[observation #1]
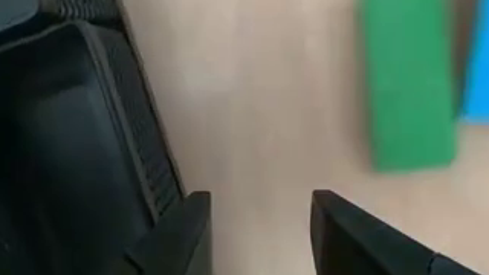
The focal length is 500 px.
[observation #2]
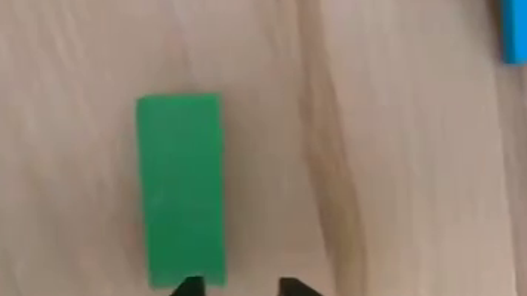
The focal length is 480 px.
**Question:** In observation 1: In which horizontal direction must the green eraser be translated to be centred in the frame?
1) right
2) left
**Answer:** 2) left

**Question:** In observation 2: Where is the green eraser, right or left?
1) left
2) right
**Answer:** 1) left

